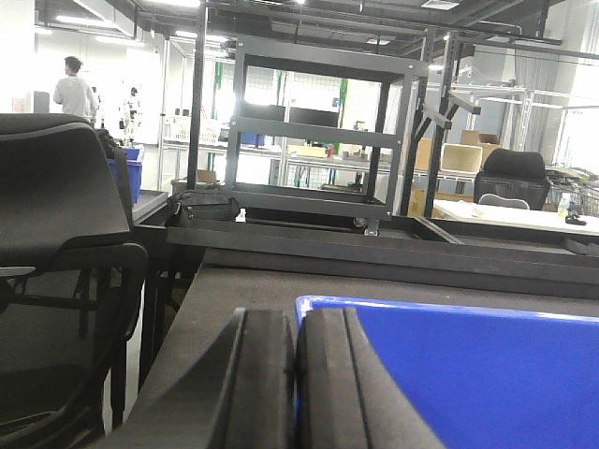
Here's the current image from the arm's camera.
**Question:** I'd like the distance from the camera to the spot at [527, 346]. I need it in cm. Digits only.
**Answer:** 48.9

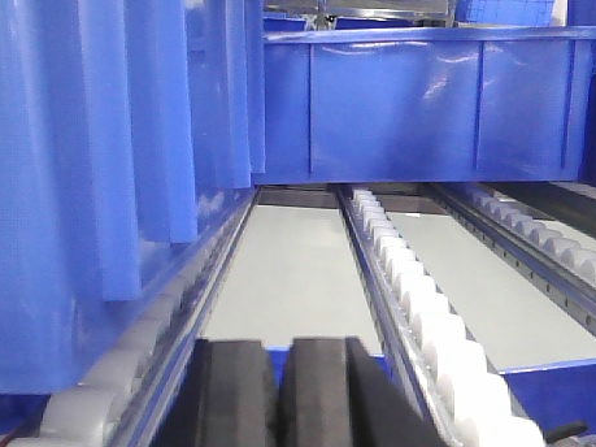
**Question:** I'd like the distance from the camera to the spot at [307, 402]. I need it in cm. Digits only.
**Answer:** 9.0

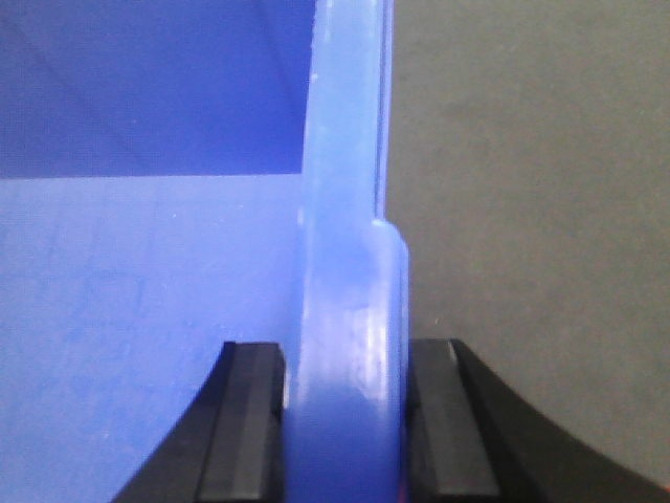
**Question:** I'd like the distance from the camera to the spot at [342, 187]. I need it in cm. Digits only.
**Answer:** 10.2

